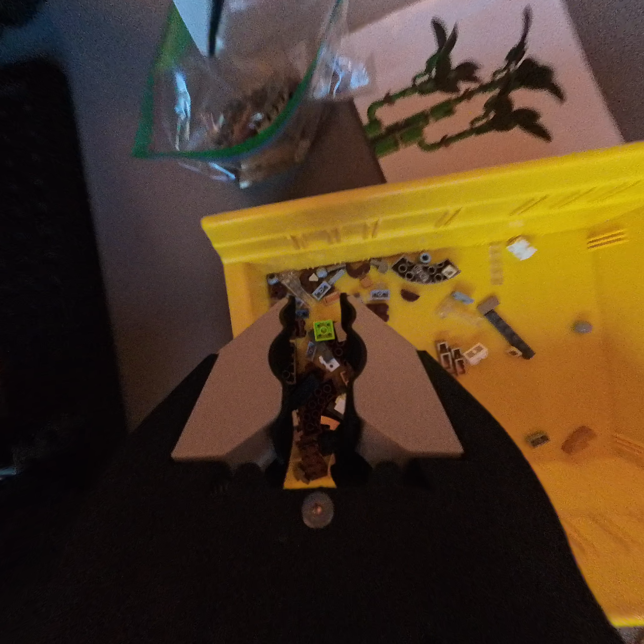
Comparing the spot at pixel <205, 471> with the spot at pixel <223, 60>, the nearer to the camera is the spot at pixel <205, 471>.
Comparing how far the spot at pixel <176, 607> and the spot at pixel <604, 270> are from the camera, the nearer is the spot at pixel <176, 607>.
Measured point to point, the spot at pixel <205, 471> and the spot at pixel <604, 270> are 29.0cm apart.
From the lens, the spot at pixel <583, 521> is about 16.6cm away.
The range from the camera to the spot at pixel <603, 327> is 21.2cm.
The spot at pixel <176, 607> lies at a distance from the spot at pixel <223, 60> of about 19.6cm.
